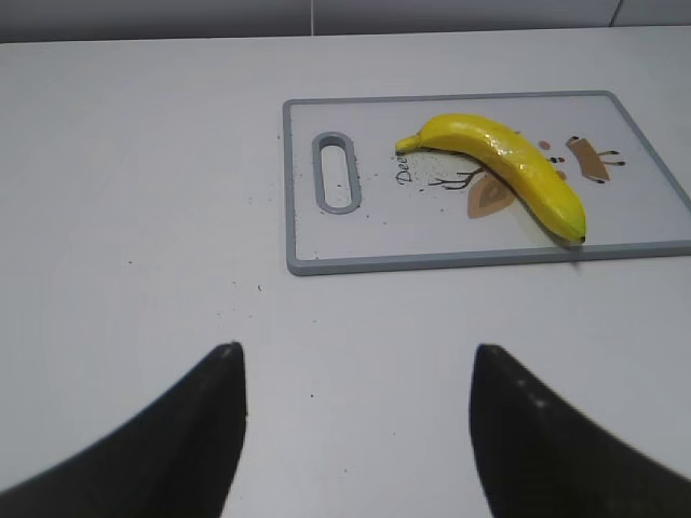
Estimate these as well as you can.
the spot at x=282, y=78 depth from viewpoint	59 centimeters
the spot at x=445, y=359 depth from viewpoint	38 centimeters
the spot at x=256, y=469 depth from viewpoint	32 centimeters
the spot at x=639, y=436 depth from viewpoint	35 centimeters
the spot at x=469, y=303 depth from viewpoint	41 centimeters
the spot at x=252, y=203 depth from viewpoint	47 centimeters
